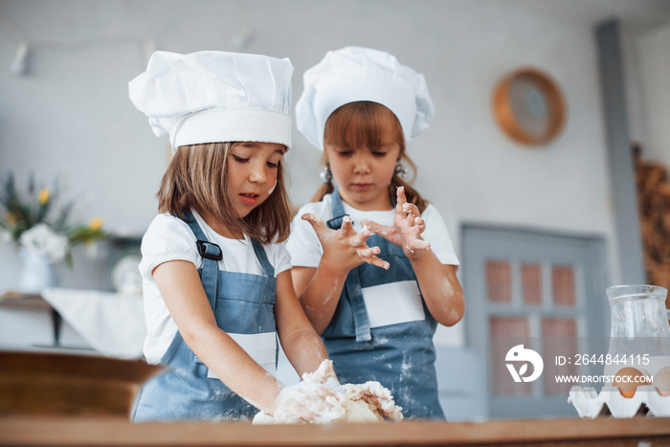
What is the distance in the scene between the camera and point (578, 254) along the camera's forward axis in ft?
12.9

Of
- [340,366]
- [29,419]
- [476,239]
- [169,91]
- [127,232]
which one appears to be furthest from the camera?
[476,239]

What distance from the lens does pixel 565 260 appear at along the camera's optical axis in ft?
12.6

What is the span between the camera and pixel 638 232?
3.82 m

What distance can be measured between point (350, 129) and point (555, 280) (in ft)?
9.69

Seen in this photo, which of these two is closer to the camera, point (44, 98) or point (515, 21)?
point (44, 98)

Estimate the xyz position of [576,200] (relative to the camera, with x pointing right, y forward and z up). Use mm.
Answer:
(1549, 3920, 147)

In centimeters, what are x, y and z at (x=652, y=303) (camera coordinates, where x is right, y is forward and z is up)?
(45, 88, -12)

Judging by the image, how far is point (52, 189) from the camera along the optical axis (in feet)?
8.81

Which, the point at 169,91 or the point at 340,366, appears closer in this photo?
the point at 169,91

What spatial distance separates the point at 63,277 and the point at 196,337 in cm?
210

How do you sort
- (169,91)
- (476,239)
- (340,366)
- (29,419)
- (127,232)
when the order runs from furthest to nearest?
(476,239)
(127,232)
(340,366)
(169,91)
(29,419)

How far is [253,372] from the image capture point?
0.76 m

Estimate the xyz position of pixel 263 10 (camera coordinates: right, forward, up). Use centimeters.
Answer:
(-38, 323, 113)

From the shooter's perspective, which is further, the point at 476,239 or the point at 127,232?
the point at 476,239

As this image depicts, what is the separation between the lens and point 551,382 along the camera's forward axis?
11.3 ft

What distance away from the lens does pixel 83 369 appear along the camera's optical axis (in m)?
0.45

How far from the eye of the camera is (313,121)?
1368mm

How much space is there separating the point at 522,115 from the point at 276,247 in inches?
121

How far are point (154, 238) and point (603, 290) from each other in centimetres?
358

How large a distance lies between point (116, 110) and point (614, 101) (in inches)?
124

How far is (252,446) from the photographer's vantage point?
0.39m

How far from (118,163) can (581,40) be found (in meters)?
3.18
